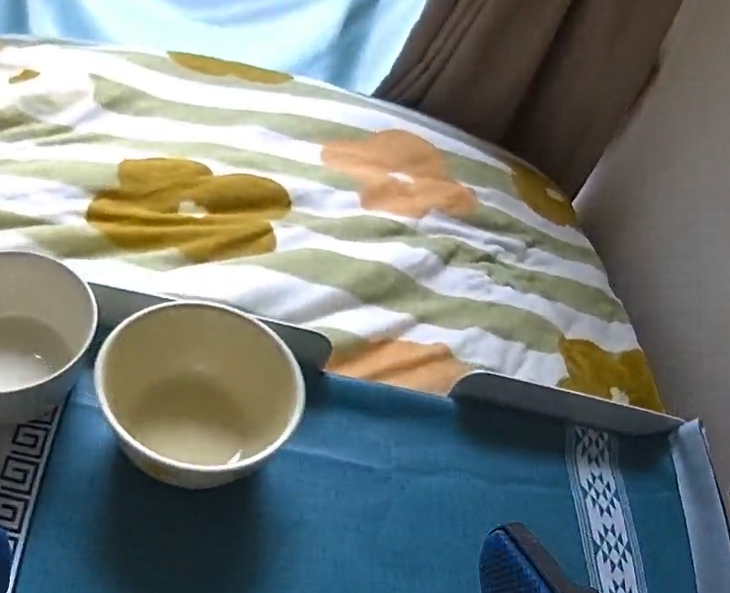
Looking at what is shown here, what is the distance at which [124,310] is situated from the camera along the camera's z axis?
34.3 cm

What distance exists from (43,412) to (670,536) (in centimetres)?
51.0

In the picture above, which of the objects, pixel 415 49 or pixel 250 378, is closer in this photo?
pixel 250 378

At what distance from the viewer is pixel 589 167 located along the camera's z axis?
4.427ft

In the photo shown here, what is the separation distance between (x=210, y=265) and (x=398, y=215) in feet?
1.177

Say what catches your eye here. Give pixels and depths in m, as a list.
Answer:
- blue-clothed table (384, 498): 0.343 m
- flowered quilt (65, 172): 0.697 m

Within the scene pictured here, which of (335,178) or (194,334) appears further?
(335,178)

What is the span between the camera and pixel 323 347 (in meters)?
0.381

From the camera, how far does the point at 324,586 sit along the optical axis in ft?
0.936

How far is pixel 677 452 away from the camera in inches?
18.45

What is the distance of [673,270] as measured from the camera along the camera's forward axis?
3.428 ft

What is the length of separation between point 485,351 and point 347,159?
0.423 meters

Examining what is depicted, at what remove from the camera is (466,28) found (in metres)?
1.175

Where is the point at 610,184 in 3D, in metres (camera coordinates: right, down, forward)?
(0.622, -0.289, 1.286)

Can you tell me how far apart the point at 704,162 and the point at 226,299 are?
3.282 feet

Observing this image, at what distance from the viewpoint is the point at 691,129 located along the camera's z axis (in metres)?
1.035

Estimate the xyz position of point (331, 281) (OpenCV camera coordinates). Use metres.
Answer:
(-0.043, -0.020, 0.716)

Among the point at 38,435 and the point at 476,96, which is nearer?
the point at 38,435
